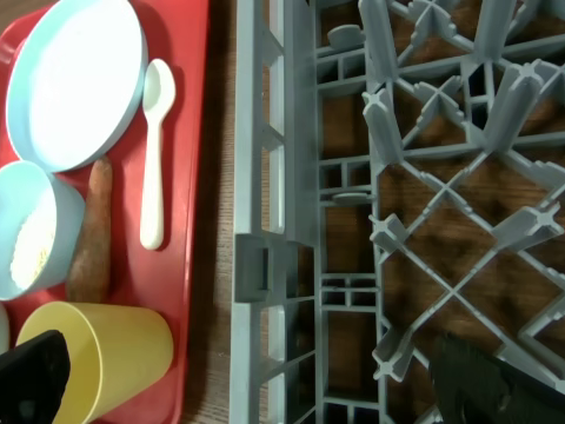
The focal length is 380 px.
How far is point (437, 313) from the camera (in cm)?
21.5
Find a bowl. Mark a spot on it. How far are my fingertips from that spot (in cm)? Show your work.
Where the fingertips would meet: pixel (248, 351), depth ≈ 9.5 cm
Bowl: pixel (21, 186), depth ≈ 35.5 cm
Forward = object depth - fingertip depth = 35.5 - 9.5 = 26.0 cm
Right of the fingertips ≈ -21.3 cm
Down from the fingertips ≈ -5.7 cm
Straight-line distance = √(forward² + right² + down²) = √(26.0² + (-21.3)² + (-5.7)²) = 34.1 cm
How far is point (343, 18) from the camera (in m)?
0.265
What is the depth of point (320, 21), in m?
0.269
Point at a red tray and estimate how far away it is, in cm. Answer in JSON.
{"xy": [150, 272], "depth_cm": 30.6}
